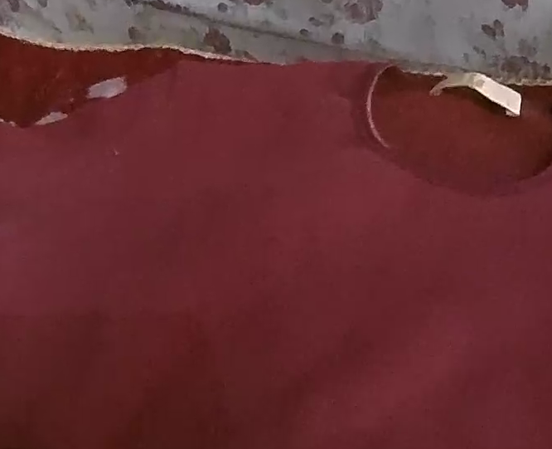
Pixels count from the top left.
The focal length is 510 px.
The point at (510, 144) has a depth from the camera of 22.4 cm.
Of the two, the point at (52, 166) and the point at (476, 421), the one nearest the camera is the point at (476, 421).
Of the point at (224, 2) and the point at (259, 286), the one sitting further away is the point at (224, 2).
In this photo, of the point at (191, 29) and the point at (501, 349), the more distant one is the point at (191, 29).
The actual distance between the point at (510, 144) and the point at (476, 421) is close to 14.7 cm.
